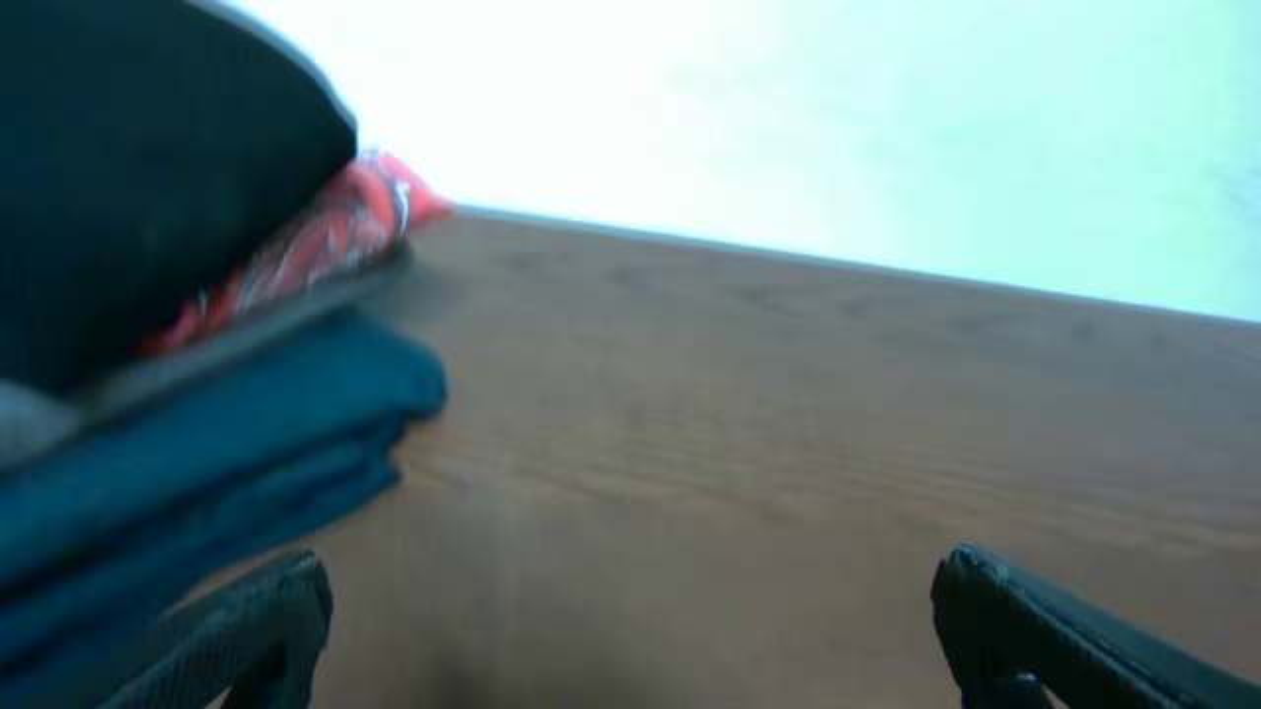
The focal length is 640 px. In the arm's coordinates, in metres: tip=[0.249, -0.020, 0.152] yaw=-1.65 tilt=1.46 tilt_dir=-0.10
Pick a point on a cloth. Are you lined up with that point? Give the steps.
Cloth: pixel (375, 203)
Going straight down, the gripper lands: below the picture
Error right in the picture: about -0.121 m
Error up in the picture: about 0.243 m
Picture right, in the arm's axes = (cos(yaw), sin(yaw)) = (cos(-1.65), sin(-1.65)) = (-0.079, -0.997)
Picture up, in the arm's axes = (-sin(yaw), cos(yaw)) = (0.997, -0.079)
Move = error right * picture right + error up * picture up = -0.121 * (-0.079, -0.997) + 0.243 * (0.997, -0.079) = (0.252, 0.101) m
Target = tip + move = (0.249, -0.020) + (0.252, 0.101) = (0.501, 0.081) m
Length of the move = sqrt(0.252^2 + 0.101^2) = 0.271 m
Lined up (within 0.02 m)? 0.271 >= 0.02, so no
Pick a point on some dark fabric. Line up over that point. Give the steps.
Dark fabric: pixel (221, 473)
Going straight down, the gripper lands: below the picture
Error right in the picture: about -0.137 m
Error up in the picture: about 0.117 m
Picture right, in the arm's axes = (cos(yaw), sin(yaw)) = (cos(-1.65), sin(-1.65)) = (-0.079, -0.997)
Picture up, in the arm's axes = (-sin(yaw), cos(yaw)) = (0.997, -0.079)
Move = error right * picture right + error up * picture up = -0.137 * (-0.079, -0.997) + 0.117 * (0.997, -0.079) = (0.127, 0.127) m
Target = tip + move = (0.249, -0.020) + (0.127, 0.127) = (0.376, 0.107) m
Length of the move = sqrt(0.127^2 + 0.127^2) = 0.180 m
Lined up already (within 0.02 m)? 0.180 >= 0.02, so no
